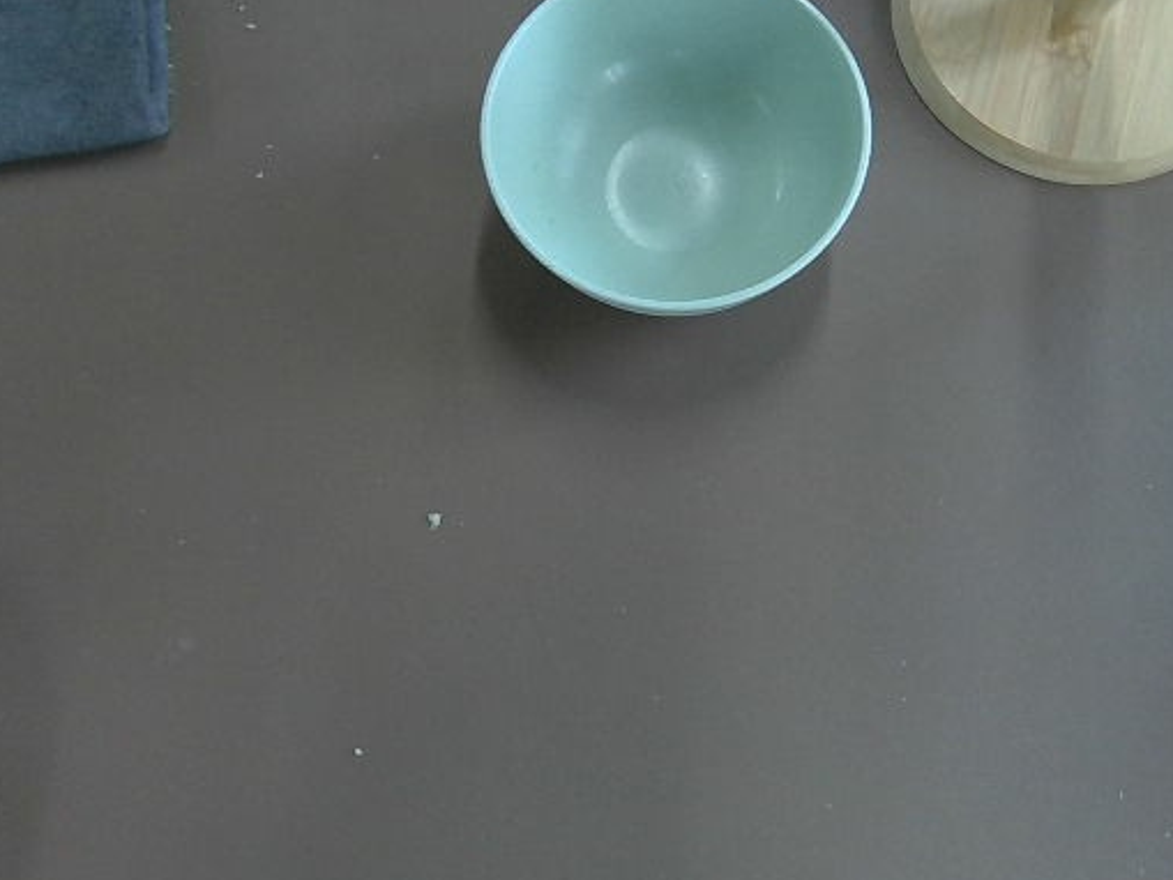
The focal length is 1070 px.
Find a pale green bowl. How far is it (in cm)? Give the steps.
Pixel: (676, 130)
Opposite edges: (546, 3), (806, 263)
Size in the image = √((806 - 546)² + (263 - 3)²) = 368 px
True size ≈ 13.2 cm
Depth = focal length · true size / size in the image = 1070 · 13.2 / 368 = 38.4 cm
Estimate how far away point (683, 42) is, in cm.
40.1
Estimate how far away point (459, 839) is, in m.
0.359
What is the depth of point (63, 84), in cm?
42.4
